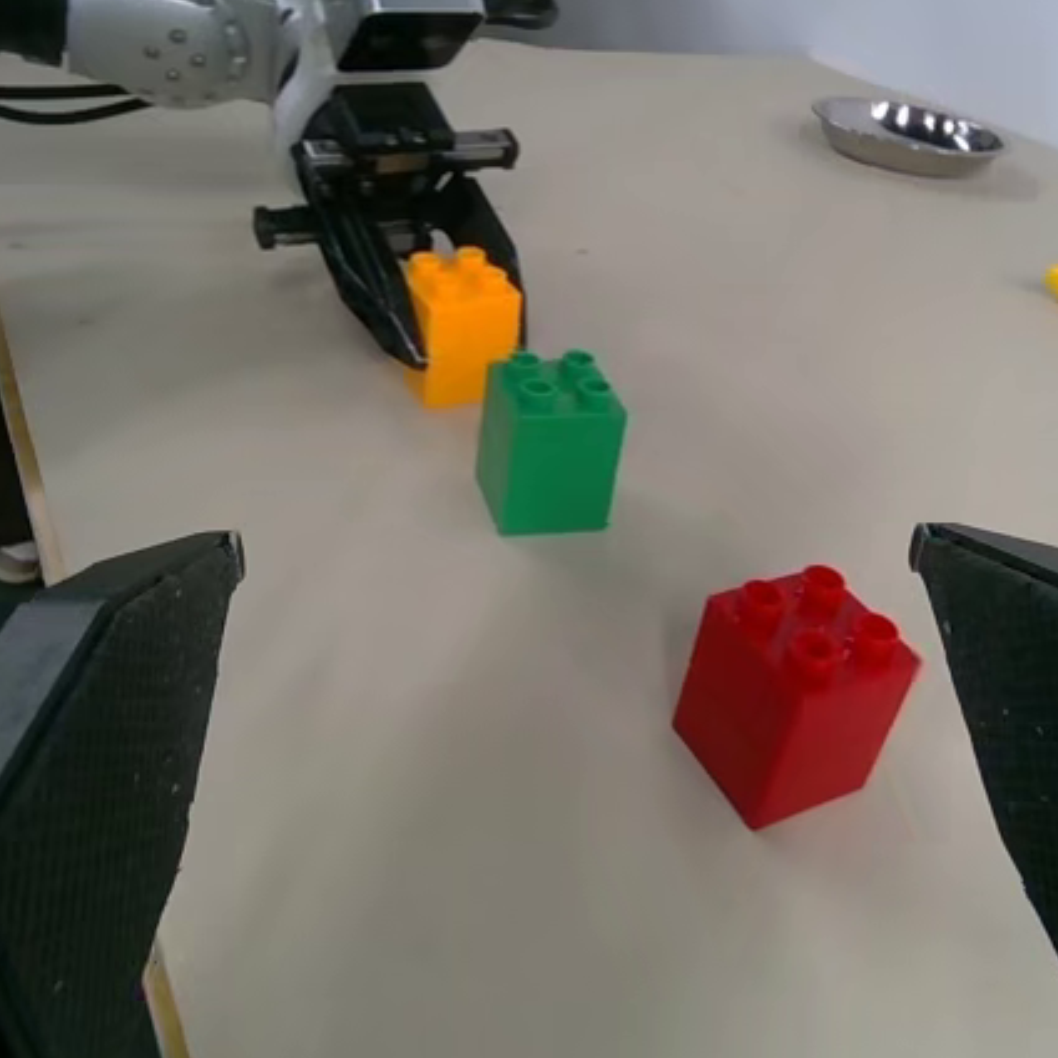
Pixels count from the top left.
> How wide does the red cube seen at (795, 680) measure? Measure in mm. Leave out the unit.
49
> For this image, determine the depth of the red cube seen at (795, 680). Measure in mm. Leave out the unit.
184
